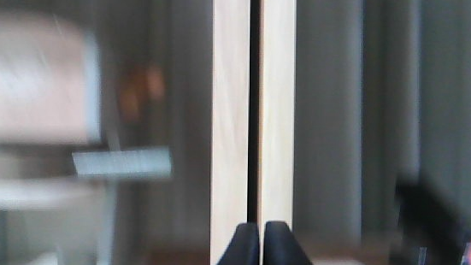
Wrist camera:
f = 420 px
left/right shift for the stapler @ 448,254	17 cm right
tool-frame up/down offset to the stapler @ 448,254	16 cm down
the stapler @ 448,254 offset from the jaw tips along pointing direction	21 cm
